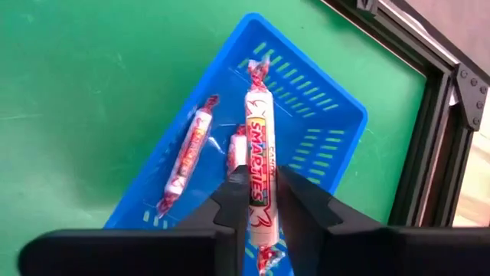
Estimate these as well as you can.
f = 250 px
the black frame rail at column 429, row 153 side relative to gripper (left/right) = Right
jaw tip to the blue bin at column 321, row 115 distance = 0.12 meters
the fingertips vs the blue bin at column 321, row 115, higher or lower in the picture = Lower
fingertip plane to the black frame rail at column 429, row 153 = 0.17 meters
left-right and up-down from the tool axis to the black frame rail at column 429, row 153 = 0.21 meters right / 0.06 meters down
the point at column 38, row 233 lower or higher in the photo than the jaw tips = Lower
